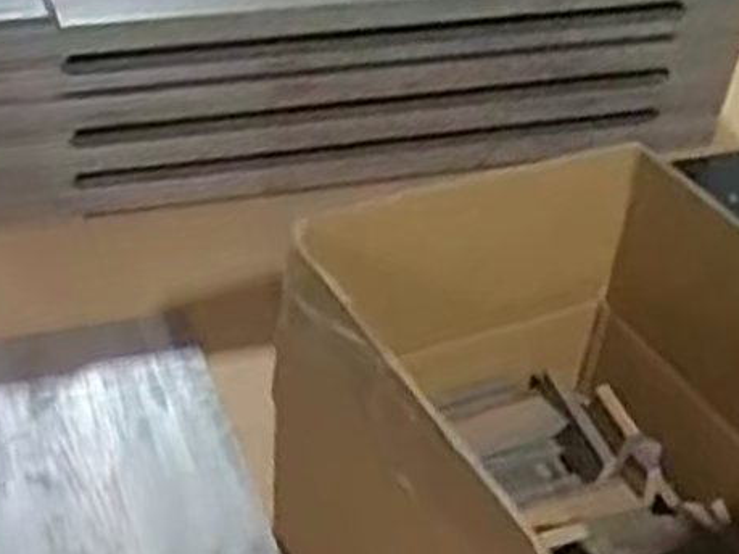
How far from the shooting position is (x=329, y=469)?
661mm

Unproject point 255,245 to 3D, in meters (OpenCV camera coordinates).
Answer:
(-0.111, -0.029, 1.190)

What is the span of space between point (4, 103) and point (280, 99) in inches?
8.95

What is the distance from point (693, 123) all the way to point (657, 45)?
0.109m

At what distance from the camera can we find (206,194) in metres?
1.102

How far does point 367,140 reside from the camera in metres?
1.113

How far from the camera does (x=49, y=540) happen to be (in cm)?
78.4

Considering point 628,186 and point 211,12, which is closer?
point 628,186

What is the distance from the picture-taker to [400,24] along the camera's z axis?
1.068m

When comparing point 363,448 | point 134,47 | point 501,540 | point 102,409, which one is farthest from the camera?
point 134,47

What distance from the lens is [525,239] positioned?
0.751m

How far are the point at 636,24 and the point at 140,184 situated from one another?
0.472 meters

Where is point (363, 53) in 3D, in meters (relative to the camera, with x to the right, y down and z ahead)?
(-0.006, -0.188, 1.064)

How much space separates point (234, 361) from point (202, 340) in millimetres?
30

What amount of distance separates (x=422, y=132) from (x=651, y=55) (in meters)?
0.228

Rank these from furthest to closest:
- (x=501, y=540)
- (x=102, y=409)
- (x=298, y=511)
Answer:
1. (x=102, y=409)
2. (x=298, y=511)
3. (x=501, y=540)

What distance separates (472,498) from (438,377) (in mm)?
253

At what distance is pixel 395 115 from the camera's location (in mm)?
1108

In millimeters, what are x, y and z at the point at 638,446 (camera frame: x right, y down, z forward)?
(171, 108, 773)

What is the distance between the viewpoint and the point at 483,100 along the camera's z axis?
3.710ft

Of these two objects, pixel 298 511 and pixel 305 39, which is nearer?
pixel 298 511

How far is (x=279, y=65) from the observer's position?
1.038 metres

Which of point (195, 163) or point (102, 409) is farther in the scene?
point (195, 163)
